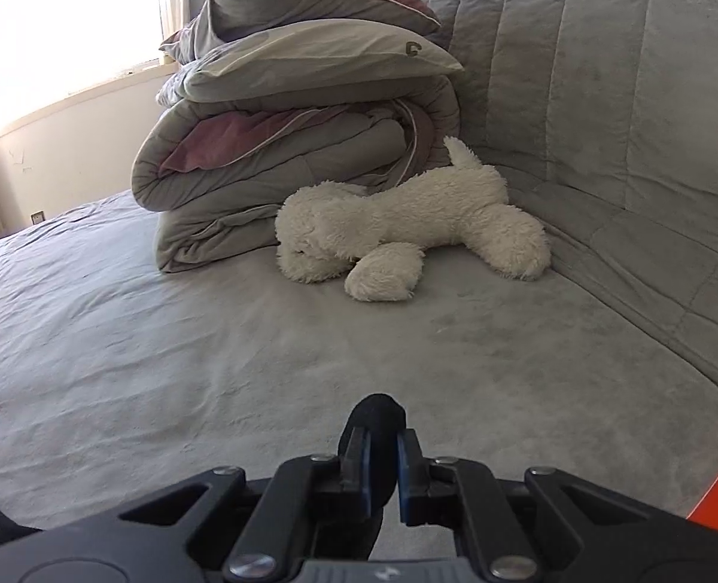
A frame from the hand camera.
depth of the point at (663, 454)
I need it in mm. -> 243
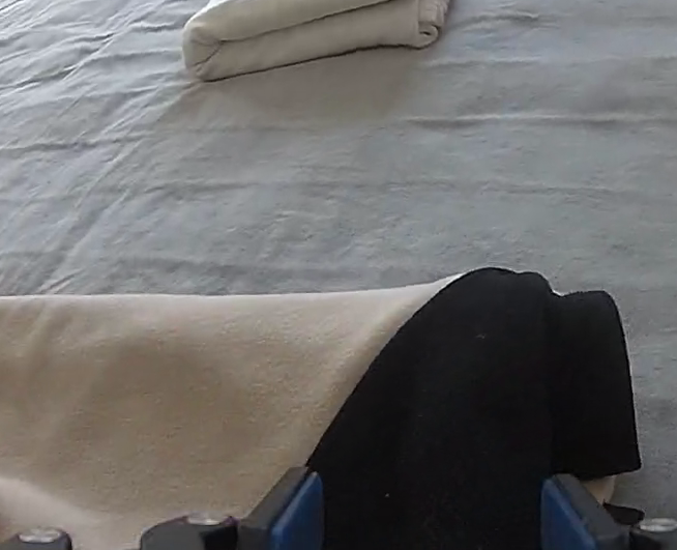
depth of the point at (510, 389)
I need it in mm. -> 193
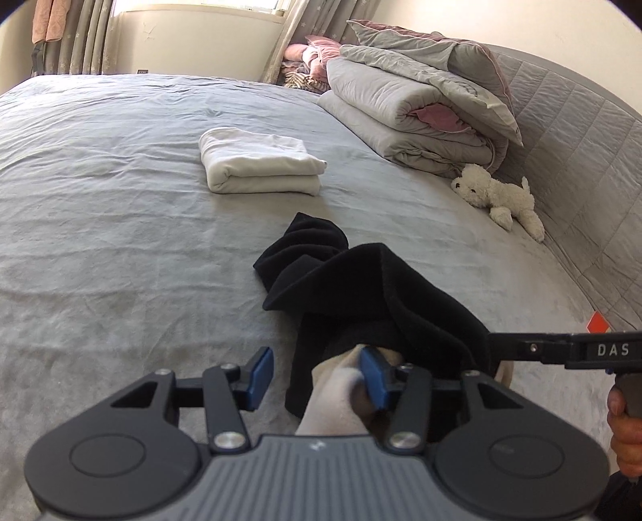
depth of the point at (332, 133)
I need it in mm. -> 801
